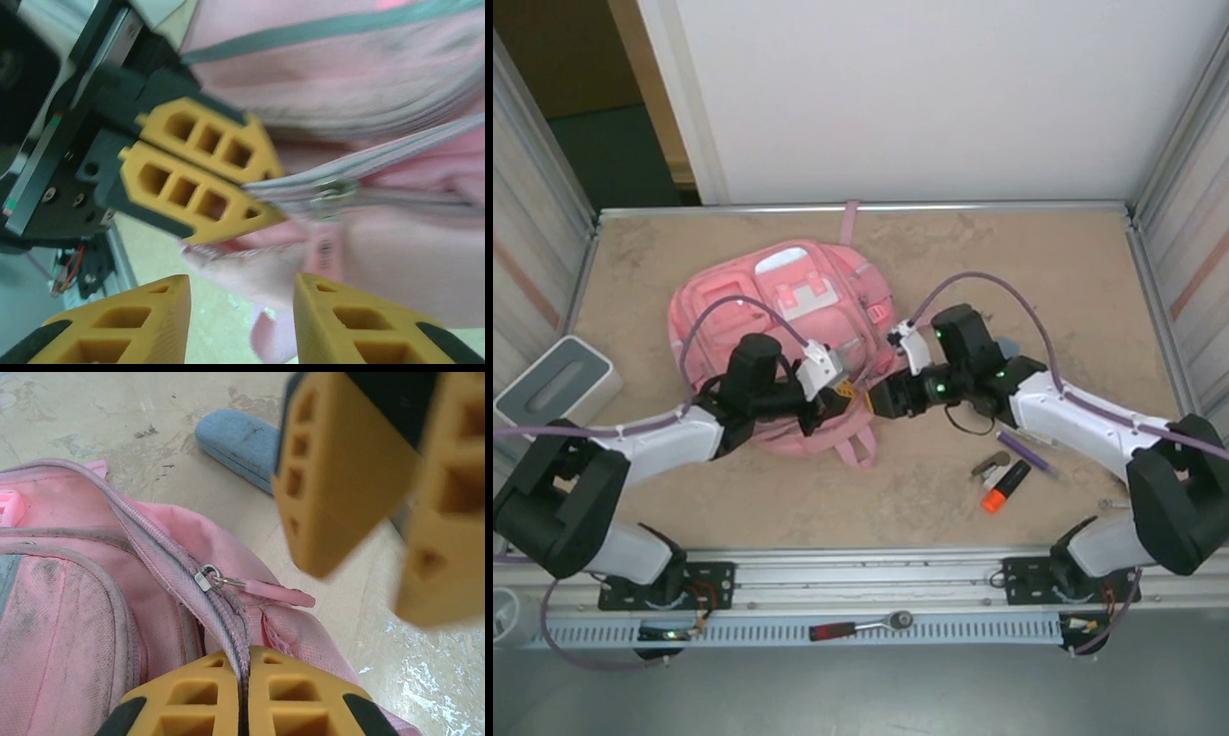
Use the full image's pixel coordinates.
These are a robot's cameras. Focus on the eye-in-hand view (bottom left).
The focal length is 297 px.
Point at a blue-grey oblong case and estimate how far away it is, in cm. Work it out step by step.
Position in the image: (235, 444)
Opposite edges: (228, 468), (260, 419)
Apparent span = sqrt((260 - 228)^2 + (468 - 419)^2) = 59 px
Real span: about 6.5 cm
Depth = focal length * real span / apparent span = 297 * 6.5 / 59 = 32.7 cm
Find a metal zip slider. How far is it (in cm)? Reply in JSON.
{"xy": [204, 578], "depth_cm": 9.4}
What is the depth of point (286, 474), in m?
0.102
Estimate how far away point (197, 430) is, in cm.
33.0
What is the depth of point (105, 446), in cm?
34.2
